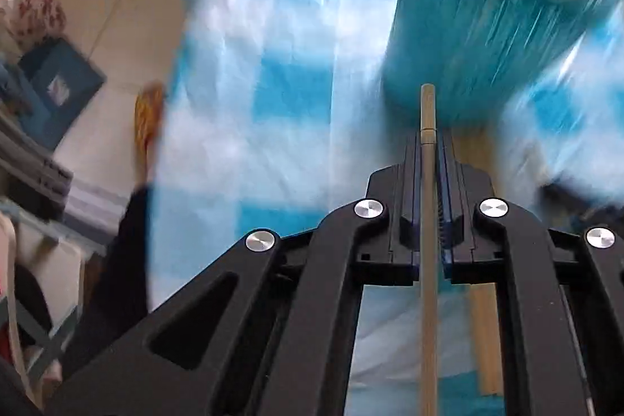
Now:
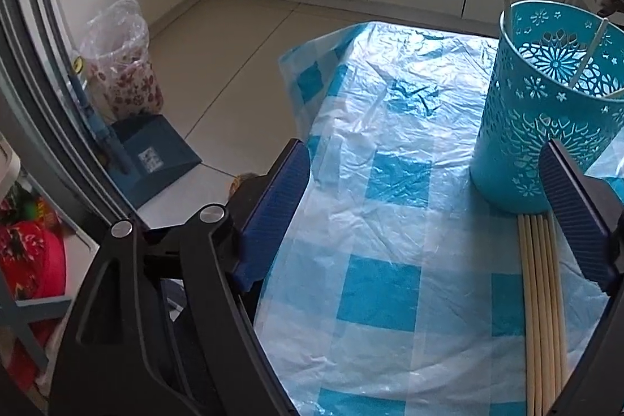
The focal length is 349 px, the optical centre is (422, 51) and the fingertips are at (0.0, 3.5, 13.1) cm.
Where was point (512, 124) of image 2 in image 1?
[436, 14]
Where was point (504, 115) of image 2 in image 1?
[426, 1]
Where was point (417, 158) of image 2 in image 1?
[316, 62]
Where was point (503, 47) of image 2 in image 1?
out of view
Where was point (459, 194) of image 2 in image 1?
[369, 105]
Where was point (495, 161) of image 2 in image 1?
[414, 60]
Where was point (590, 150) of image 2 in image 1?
[533, 54]
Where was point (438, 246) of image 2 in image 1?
[344, 175]
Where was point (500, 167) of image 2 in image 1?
[420, 68]
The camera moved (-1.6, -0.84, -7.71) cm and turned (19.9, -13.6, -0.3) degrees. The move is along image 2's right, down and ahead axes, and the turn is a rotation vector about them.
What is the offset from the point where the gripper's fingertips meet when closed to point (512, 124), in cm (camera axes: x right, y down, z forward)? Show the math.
Same point in image 1: (436, 14)
Lens distortion: too large to triangulate
Depth ≈ 23.6 cm
Right of the camera ≈ 6.3 cm
Down from the camera ≈ 5.1 cm
From the fingertips = (right, down, depth) − fingertips = (6.3, 5.1, 23.6) − (0.0, 3.5, 13.1) = (6.3, 1.6, 10.5) cm
Between the fingers? no
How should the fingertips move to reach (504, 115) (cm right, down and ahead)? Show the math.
Same point in image 1: (426, 1)
Lens distortion: too large to triangulate
Depth ≈ 24.2 cm
Right of the camera ≈ 5.9 cm
Down from the camera ≈ 4.6 cm
From the fingertips = (right, down, depth) − fingertips = (5.9, 4.6, 24.2) − (0.0, 3.5, 13.1) = (5.9, 1.1, 11.1) cm
Between the fingers? no
